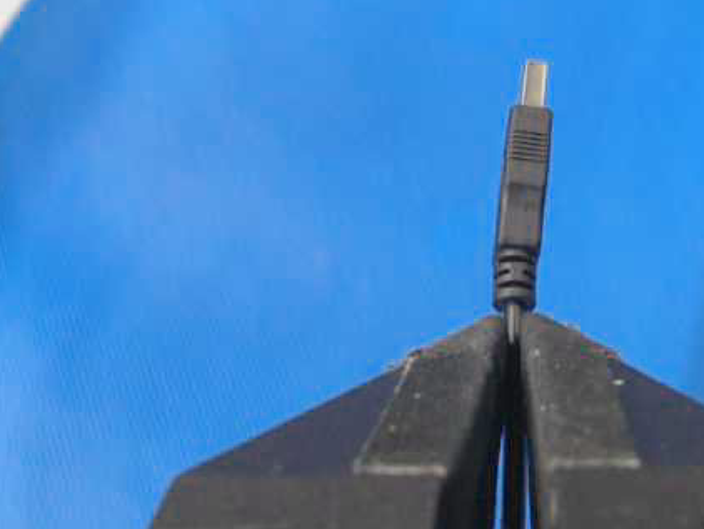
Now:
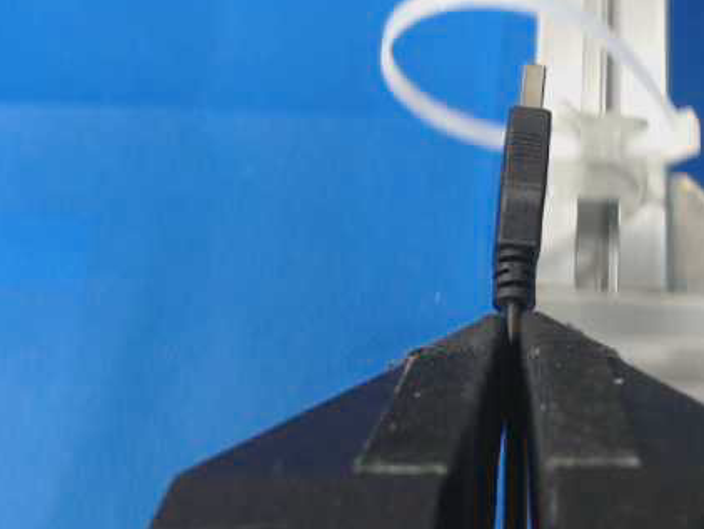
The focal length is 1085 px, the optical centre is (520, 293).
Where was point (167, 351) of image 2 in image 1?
out of view
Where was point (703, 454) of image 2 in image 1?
on the gripper
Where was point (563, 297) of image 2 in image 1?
out of view
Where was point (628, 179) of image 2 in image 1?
out of view
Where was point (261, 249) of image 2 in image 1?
out of view
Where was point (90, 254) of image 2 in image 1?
out of view
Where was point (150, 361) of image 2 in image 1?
out of view
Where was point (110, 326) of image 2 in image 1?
out of view
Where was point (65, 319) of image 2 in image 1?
out of view
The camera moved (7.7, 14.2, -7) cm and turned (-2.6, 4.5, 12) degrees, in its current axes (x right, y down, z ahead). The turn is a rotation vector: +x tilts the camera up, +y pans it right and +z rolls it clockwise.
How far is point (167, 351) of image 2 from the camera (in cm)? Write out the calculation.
Match in image 1: out of view, so can't triangulate
Depth ≈ 23.4 cm
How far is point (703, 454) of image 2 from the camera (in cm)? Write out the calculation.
Match in image 1: it moves with the camera, so can't triangulate
Depth ≈ 8.8 cm
